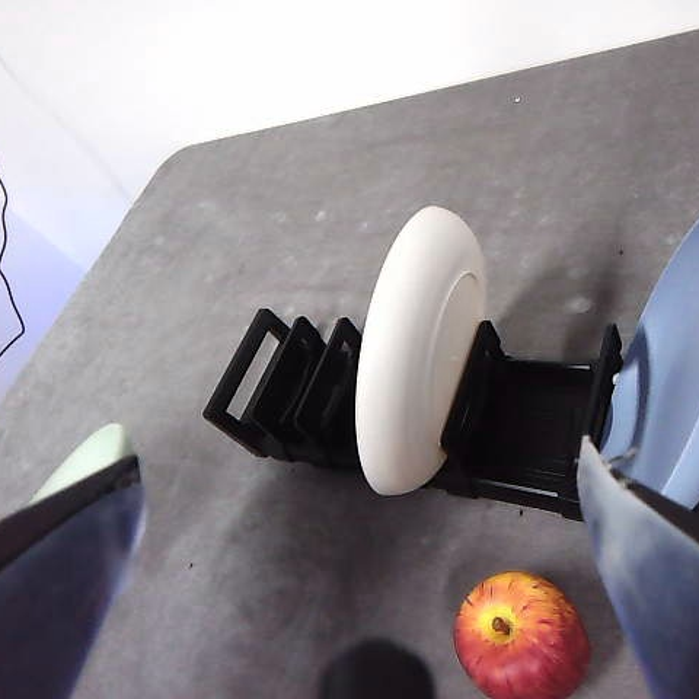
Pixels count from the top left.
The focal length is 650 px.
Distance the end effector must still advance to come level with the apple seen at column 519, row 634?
16.6 centimeters
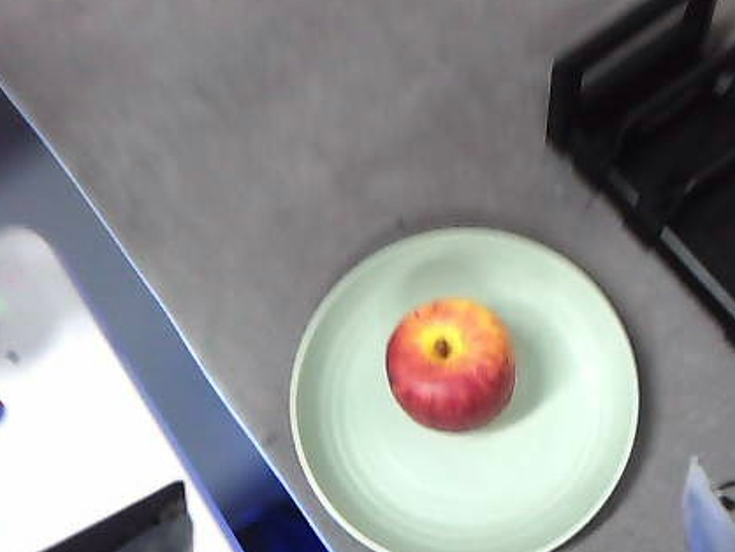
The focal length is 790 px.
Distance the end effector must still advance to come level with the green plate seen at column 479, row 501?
27.7 centimeters
